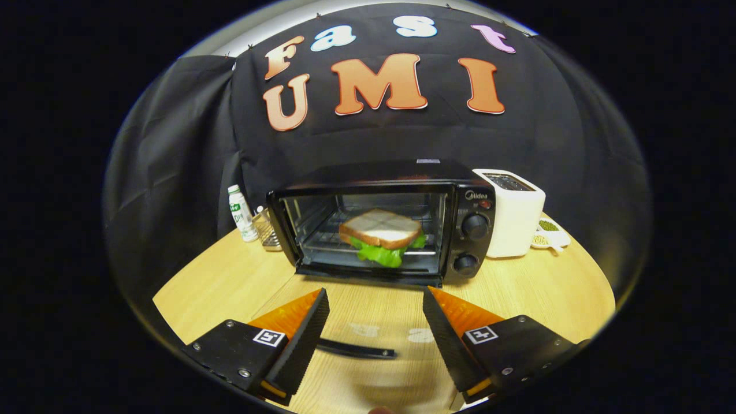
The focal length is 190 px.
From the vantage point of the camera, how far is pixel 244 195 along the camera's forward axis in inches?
34.57

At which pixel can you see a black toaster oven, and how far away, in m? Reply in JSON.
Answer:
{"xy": [465, 200], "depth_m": 0.193}

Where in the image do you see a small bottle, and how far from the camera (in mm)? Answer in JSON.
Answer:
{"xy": [241, 212], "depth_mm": 421}

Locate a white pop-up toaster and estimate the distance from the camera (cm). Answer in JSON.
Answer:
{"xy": [513, 220], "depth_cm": 25.9}

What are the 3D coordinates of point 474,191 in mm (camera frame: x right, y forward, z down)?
(118, 188, -20)

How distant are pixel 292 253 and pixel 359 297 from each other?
136 mm

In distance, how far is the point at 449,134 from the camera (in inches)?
22.53

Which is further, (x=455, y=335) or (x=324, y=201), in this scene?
(x=324, y=201)

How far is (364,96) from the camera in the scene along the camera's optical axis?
0.579 metres

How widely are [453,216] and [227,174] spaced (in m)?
1.031

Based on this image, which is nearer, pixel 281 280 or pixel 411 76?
pixel 281 280

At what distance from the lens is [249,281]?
1.008 ft

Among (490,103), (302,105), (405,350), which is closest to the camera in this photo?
(405,350)

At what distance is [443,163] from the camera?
0.338 m

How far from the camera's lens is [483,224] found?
0.636 feet

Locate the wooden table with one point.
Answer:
(218, 282)

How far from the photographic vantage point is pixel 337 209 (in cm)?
43.6

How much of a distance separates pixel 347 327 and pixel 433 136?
2.164 ft

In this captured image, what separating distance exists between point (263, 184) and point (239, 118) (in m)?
0.455

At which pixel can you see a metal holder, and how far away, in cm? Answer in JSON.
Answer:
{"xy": [267, 229], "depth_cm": 44.0}

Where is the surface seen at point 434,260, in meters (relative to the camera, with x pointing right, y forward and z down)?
(0.100, 0.265, 0.093)

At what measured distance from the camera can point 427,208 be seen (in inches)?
17.21

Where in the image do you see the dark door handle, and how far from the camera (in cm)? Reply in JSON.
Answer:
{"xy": [356, 350], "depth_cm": 16.4}
